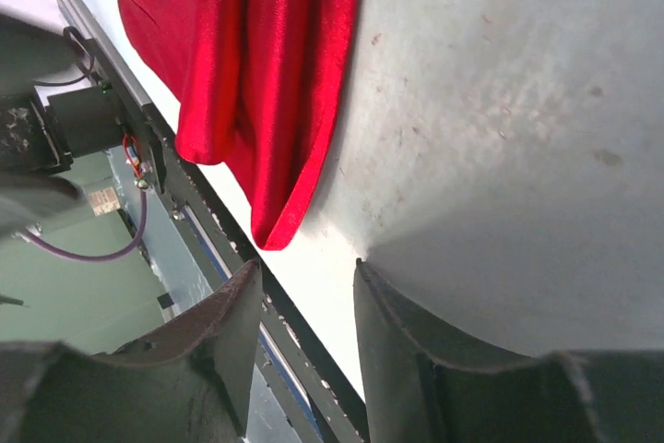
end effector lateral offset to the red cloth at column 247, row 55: 2.3 centimetres left.
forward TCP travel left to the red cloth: 6.2 centimetres.
